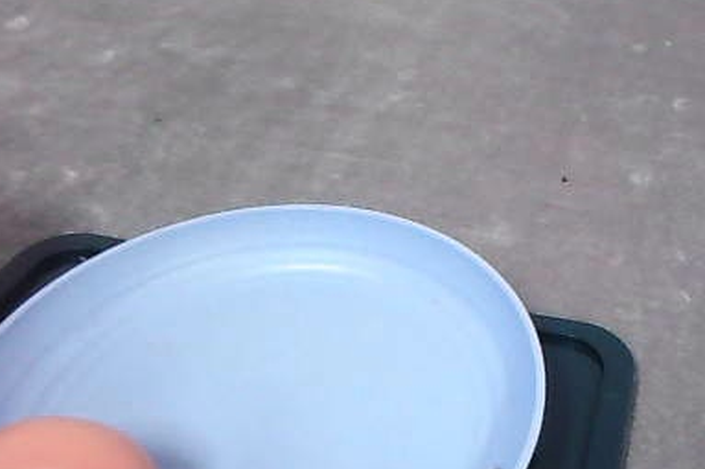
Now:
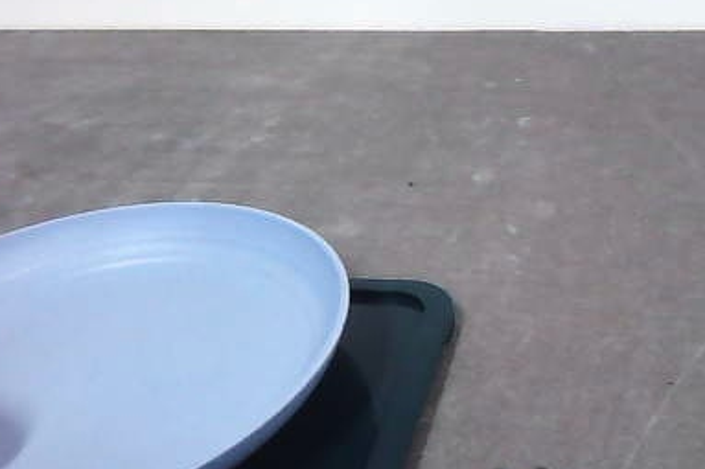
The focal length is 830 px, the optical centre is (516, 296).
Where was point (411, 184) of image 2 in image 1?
[565, 181]
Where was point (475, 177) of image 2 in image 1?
[634, 178]
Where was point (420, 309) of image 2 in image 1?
[599, 364]
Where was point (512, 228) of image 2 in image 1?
[681, 255]
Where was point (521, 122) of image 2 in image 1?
[677, 105]
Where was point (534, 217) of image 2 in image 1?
[704, 242]
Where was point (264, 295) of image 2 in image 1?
[436, 331]
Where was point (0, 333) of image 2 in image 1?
[162, 346]
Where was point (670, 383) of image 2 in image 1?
out of view
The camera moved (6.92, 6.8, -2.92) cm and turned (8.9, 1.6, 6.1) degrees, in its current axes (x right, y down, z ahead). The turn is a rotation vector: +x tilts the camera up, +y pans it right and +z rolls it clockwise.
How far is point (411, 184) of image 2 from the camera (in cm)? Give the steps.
Same point in image 1: (565, 181)
Lens distortion: small
With the camera's turn undone = (565, 181) rotated by (-8.9, -1.6, -6.1) degrees = (536, 307)
Disparity in x = 536 − 411 = 125 px
Pixels from centre = 536 − 516 = 20 px
Depth = (focal length × move right − pixels from centre × move ahead) ÷ disparity = (830 × 6.92 − 20 × (-2.92)) ÷ 125 = (5743.6 − (-58.4)) ÷ 125 = 5802 ÷ 125 = 46.4 cm
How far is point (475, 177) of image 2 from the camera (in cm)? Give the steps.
Same point in image 1: (634, 178)
Lens distortion: small
With the camera's turn undone = (634, 178) rotated by (-8.9, -1.6, -6.1) degrees = (603, 297)
Disparity in x = 603 − 475 = 128 px
Pixels from centre = 603 − 516 = 87 px
Depth = (focal length × move right − pixels from centre × move ahead) ÷ disparity = (830 × 6.92 − 87 × (-2.92)) ÷ 128 = (5743.6 − (-254.04)) ÷ 128 = 5997.64 ÷ 128 = 46.9 cm
